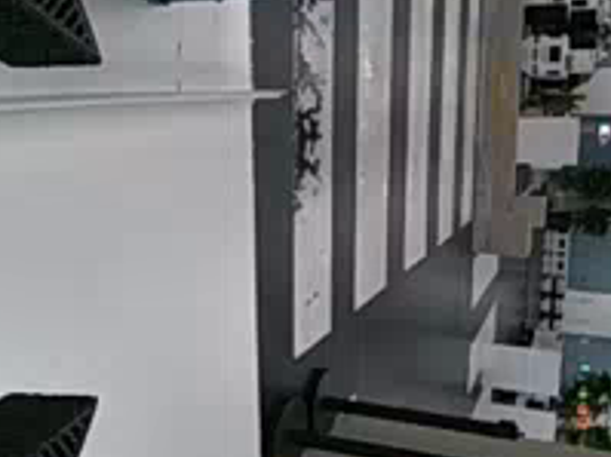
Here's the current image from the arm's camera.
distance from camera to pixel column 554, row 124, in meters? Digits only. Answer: 8.444
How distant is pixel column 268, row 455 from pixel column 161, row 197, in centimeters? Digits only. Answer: 219.7
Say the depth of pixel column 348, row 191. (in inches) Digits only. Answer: 128.1
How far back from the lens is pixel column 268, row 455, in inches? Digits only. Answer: 102.6
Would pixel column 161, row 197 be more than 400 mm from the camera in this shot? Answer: yes
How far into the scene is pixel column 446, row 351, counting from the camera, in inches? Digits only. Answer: 232.0
